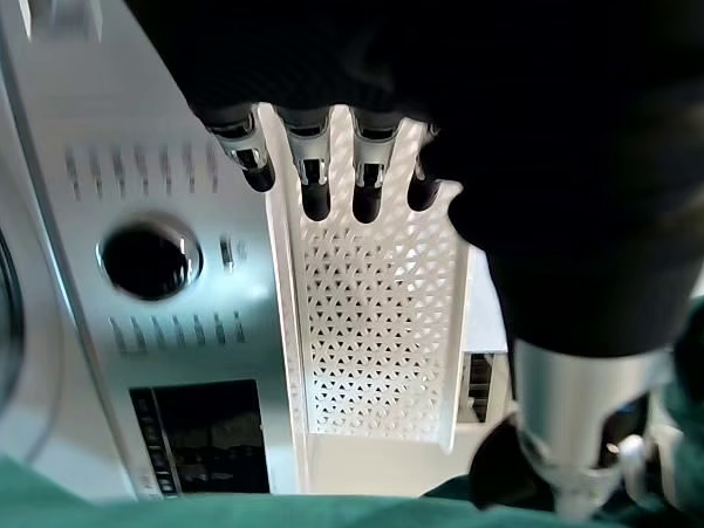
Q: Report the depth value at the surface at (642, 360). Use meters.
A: 0.071 meters.
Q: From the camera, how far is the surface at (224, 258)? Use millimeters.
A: About 252 millimeters.
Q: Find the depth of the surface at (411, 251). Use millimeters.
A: 312 millimeters from the camera.
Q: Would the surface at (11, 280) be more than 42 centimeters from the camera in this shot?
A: No.
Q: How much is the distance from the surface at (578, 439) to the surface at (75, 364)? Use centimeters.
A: I'd say 31.5 centimeters.
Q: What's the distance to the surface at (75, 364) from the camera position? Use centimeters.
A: I'd say 26.6 centimeters.
